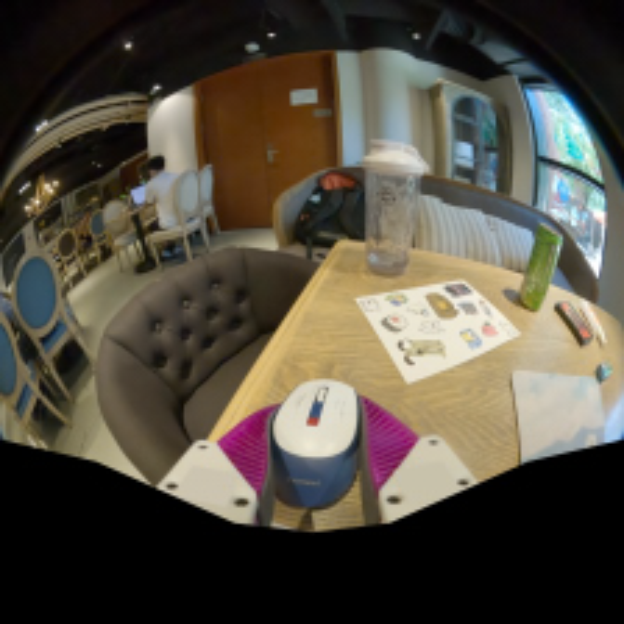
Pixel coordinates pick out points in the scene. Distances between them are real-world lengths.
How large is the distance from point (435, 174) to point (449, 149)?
0.439 metres

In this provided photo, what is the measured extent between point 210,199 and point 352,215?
230.7cm

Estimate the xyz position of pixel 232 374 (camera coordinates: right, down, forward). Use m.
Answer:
(-0.204, 0.161, 0.586)

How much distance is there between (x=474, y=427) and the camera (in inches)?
6.66

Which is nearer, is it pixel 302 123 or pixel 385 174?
pixel 385 174

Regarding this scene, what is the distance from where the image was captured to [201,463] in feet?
0.252

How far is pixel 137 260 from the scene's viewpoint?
2.667m

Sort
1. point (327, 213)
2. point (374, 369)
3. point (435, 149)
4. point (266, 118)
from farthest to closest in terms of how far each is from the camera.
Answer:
point (266, 118), point (435, 149), point (327, 213), point (374, 369)

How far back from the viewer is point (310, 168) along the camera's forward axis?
254.1cm

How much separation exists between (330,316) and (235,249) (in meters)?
0.449

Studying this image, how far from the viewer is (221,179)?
2753 mm

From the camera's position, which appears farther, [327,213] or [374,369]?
[327,213]

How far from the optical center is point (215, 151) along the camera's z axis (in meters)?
2.527

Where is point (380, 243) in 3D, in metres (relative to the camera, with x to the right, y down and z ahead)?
(0.106, -0.106, 0.361)

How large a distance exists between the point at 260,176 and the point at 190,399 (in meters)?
2.900

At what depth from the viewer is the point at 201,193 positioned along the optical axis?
7.716ft

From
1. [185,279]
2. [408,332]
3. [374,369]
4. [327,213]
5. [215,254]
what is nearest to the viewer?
[374,369]

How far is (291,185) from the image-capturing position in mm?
2694

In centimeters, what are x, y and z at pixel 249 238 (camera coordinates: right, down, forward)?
(-75.5, -87.7, 276.0)

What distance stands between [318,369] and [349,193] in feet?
3.916

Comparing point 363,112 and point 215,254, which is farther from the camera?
point 363,112

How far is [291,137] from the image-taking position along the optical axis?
2.341 m

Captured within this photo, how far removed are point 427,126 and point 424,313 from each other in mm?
2762
